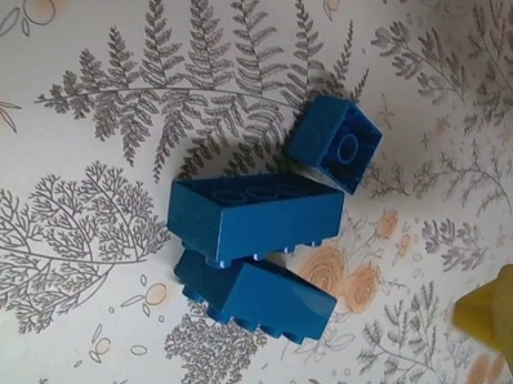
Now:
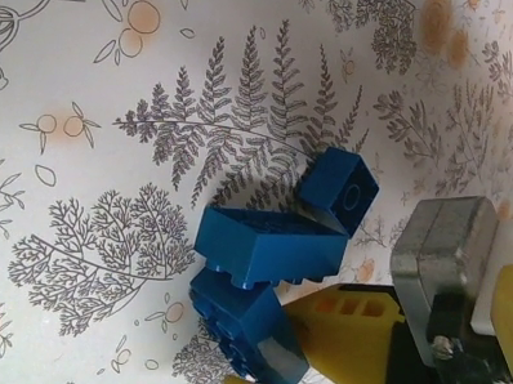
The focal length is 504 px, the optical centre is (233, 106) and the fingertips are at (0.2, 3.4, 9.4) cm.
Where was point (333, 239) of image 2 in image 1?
[326, 198]
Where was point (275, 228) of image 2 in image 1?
[256, 195]
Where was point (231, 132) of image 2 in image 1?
[190, 93]
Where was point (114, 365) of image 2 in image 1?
[92, 355]
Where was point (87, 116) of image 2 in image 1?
[0, 98]
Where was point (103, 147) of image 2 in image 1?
[29, 130]
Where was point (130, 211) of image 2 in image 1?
[79, 195]
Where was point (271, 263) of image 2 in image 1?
[250, 236]
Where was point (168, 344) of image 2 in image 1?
[154, 327]
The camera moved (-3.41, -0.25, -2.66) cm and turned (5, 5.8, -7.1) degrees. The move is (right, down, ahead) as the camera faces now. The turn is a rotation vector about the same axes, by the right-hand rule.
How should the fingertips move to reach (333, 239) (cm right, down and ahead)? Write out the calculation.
In image 1: (326, 198)
Lens distortion: small
Without the rotation = (326, 198) rotated by (-5, -5.8, 7.1) degrees = (261, 251)
Parallax in x = 261 - 333 = -72 px
Pixels from centre = 261 - 233 = 28 px
Depth = (focal length · move right - pixels from centre · move ahead) / parallax = (504 · (-3.41) - 28 · (-2.66)) / (-72) = (-1718.64 - (-74.48)) / (-72) = -1644.16 / (-72) = 22.8 cm
Right of the camera = (x - centre x) · depth / focal length = (333 - 233) · 22.8 / 504 = 4.5 cm
Down from the camera = (y - centre y) · depth / focal length = (239 - 106) · 22.8 / 504 = 6.0 cm
Offset = (right, down, depth) - fingertips = (4.5, 6.0, 22.8) - (0.2, 3.4, 9.4) = (4.3, 2.6, 13.4) cm
Between the fingers? no
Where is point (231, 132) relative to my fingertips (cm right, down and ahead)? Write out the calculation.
In image 1: (190, 93)
Lens distortion: small
Without the rotation = (190, 93) rotated by (-5, -5.8, 7.1) degrees = (137, 129)
Parallax in x = 137 - 231 = -94 px
Pixels from centre = 137 - 233 = -96 px
Depth = (focal length · move right - pixels from centre · move ahead) / parallax = (504 · (-3.41) - (-96) · (-2.66)) / (-94) = (-1718.64 - 255.36) / (-94) = -1974 / (-94) = 21.0 cm
Right of the camera = (x - centre x) · depth / focal length = (231 - 233) · 21.0 / 504 = -0.1 cm
Down from the camera = (y - centre y) · depth / focal length = (132 - 106) · 21.0 / 504 = 1.1 cm
Offset = (right, down, depth) - fingertips = (-0.1, 1.1, 21.0) - (0.2, 3.4, 9.4) = (-0.3, -2.3, 11.6) cm
Between the fingers? no
